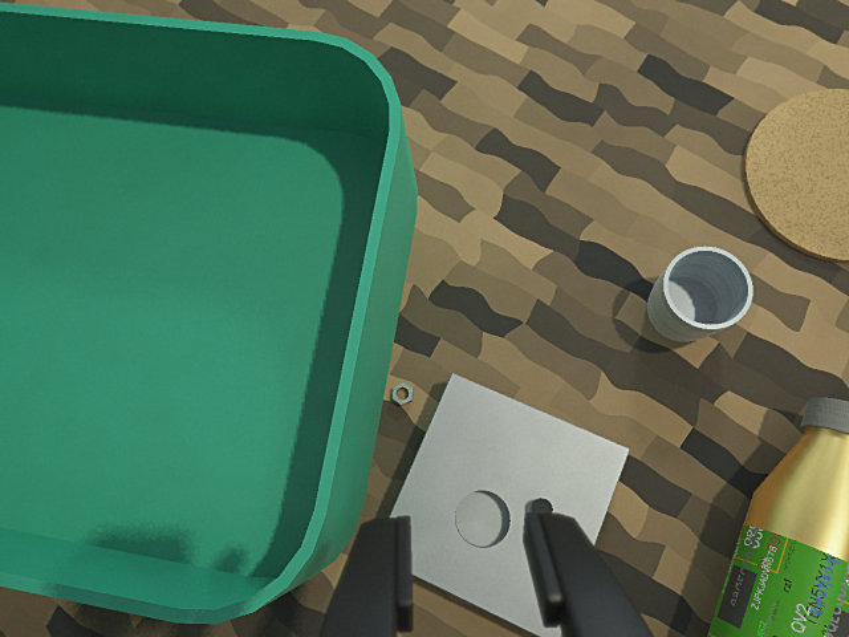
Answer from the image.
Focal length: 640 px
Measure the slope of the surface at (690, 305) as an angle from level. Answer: 0 deg
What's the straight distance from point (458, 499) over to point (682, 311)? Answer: 14.4cm
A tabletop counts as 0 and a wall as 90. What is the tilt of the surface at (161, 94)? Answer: 90 deg
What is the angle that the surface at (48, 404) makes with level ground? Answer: 0 deg
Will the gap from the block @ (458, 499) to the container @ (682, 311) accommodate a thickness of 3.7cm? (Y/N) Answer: Y
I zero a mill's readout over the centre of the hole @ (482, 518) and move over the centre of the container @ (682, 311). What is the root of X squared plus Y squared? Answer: 14.3cm
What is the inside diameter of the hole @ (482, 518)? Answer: 2.4cm
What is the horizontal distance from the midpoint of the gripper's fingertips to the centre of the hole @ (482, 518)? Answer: 1.0cm
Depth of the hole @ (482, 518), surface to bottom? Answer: 0.8cm
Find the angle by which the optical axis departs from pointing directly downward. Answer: 15 deg
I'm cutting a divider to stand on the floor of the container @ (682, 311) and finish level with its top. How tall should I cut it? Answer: 3.3cm
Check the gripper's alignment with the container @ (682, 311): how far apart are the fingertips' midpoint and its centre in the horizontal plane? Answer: 14.0cm
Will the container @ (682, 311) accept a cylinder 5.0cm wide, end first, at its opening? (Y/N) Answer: N
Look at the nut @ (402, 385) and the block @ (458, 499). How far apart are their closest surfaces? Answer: 1.5cm
